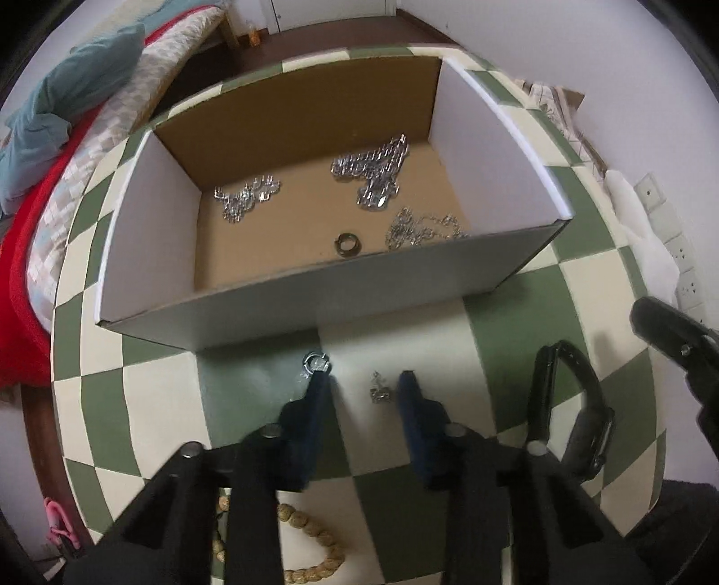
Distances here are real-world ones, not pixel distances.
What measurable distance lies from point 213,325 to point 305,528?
11.4 cm

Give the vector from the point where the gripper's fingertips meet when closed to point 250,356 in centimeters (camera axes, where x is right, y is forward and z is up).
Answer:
(-5.9, 0.6, 0.8)

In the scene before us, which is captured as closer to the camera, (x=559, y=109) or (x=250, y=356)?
(x=250, y=356)

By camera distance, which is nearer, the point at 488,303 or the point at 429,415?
the point at 429,415

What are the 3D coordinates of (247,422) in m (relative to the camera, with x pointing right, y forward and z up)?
(-0.060, 0.127, -0.061)

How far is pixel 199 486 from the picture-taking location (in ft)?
0.178

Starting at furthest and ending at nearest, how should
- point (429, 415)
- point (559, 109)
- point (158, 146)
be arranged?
point (559, 109)
point (158, 146)
point (429, 415)

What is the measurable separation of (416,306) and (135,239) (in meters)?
0.146

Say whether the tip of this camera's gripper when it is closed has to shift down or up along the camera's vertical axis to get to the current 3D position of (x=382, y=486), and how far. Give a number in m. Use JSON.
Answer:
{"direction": "down", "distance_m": 0.055}

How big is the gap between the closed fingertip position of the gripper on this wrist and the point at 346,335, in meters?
0.022

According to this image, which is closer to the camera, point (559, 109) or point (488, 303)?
point (488, 303)

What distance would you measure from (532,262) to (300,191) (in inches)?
5.90

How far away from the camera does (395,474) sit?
11.7cm

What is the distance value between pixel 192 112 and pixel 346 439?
0.196 metres

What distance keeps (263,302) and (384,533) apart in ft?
0.426

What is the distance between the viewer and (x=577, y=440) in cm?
10.3

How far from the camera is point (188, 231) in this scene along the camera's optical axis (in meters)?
0.147

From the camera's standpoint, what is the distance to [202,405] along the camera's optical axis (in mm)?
130

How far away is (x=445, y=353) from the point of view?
0.432ft

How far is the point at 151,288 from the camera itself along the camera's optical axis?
0.106 meters

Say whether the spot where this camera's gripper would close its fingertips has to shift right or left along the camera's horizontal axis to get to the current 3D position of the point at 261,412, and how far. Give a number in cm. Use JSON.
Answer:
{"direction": "left", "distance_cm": 5.1}

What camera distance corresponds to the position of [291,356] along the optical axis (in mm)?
135

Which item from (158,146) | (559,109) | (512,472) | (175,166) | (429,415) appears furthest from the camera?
(559,109)

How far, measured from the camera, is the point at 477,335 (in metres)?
0.133

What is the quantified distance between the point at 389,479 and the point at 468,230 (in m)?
0.142

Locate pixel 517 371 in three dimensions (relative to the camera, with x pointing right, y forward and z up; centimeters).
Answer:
(8.2, 12.7, -3.5)

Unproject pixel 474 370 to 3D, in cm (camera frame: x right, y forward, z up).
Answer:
(5.7, 12.9, -3.3)
